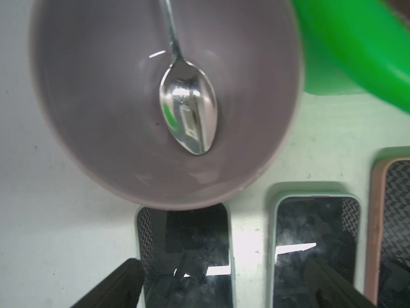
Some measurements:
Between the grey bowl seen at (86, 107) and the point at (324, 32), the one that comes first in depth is the point at (324, 32).
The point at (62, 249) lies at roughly 15 cm from the camera.
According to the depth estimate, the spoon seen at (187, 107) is 11 cm from the camera.
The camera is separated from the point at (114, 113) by 10 cm.
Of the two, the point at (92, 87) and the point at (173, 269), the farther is the point at (173, 269).
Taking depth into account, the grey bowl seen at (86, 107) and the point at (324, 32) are 11 cm apart.
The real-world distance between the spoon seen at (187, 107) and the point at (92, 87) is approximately 5 cm.
